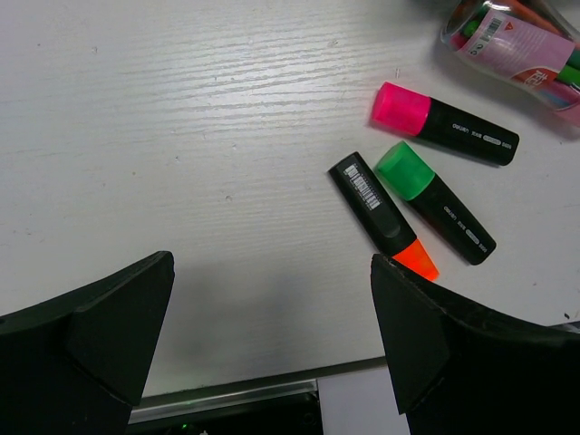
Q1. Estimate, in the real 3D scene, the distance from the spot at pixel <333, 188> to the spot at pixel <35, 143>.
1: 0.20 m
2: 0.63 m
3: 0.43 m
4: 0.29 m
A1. 1

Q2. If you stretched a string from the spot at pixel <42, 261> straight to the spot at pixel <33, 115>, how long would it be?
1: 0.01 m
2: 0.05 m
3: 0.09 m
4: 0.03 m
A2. 3

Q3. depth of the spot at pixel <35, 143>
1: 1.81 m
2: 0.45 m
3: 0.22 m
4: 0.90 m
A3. 3

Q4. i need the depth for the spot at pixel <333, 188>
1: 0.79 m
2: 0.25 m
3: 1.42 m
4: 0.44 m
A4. 2

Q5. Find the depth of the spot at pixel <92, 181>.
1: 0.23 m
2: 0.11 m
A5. 1

